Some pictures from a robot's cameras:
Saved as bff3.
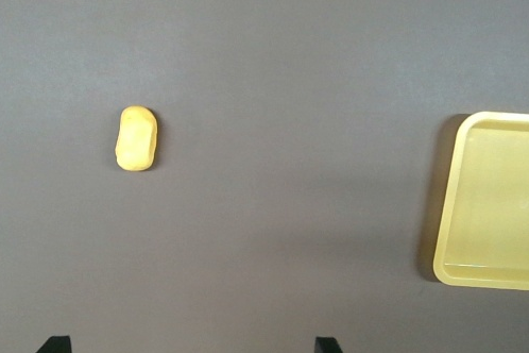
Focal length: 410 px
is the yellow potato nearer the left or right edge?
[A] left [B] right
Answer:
[A] left
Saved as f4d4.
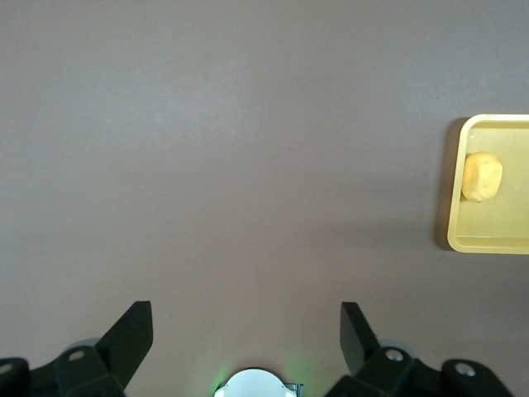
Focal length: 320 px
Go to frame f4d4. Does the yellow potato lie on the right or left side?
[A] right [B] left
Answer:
[A] right
